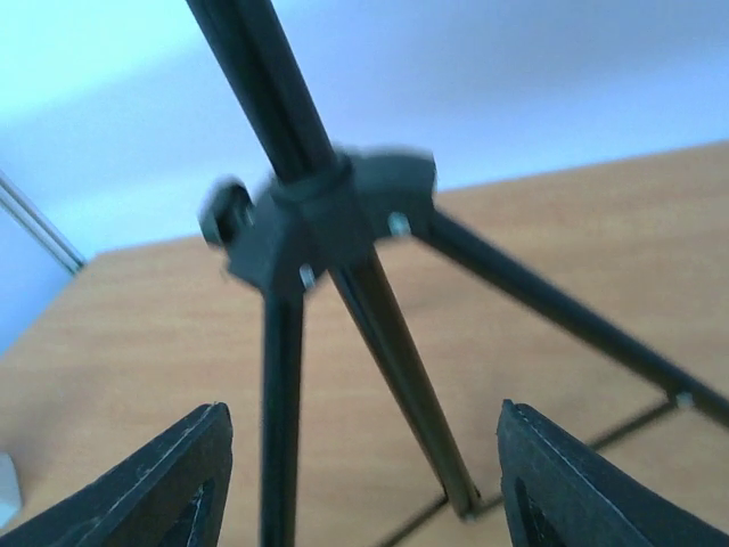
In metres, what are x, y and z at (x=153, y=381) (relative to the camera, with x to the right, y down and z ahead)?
(-0.240, 0.128, 0.514)

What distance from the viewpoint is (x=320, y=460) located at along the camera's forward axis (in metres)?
0.367

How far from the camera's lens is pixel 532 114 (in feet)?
1.683

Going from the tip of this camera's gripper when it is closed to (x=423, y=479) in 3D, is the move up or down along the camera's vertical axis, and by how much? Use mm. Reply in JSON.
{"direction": "down", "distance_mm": 120}

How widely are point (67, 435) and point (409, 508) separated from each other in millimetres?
402

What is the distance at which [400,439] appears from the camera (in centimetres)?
35.8

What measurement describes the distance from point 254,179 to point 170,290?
0.203 m

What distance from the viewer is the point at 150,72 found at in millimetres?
571

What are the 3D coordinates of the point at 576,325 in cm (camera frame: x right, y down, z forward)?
(8.4, 2.1, 17.3)

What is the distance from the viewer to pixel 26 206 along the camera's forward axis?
783mm

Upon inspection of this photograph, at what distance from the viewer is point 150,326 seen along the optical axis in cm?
59.9

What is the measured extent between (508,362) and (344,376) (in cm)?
15.0

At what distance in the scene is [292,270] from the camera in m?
0.133

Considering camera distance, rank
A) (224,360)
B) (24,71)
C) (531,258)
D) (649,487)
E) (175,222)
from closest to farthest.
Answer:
(649,487) → (531,258) → (224,360) → (24,71) → (175,222)

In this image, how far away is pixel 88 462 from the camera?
453 mm

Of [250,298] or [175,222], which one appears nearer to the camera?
[250,298]

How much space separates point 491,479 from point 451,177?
1.271ft

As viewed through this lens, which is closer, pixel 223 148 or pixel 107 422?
pixel 107 422

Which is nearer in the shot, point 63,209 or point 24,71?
point 24,71

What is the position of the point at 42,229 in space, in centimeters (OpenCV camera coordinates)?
(-58.3, -7.5, 81.1)

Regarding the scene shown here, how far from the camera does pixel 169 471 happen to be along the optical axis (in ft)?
0.219

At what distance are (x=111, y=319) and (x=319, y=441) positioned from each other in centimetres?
42.8

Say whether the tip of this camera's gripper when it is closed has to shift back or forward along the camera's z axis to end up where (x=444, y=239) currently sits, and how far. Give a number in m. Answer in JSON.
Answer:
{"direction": "forward", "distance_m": 0.052}

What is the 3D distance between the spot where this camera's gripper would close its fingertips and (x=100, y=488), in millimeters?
51

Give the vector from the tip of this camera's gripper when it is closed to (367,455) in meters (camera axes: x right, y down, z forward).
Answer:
(0.004, 0.114, 0.262)

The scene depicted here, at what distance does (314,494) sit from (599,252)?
33.9 cm

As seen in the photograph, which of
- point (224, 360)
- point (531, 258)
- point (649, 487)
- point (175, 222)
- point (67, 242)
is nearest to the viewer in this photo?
point (649, 487)
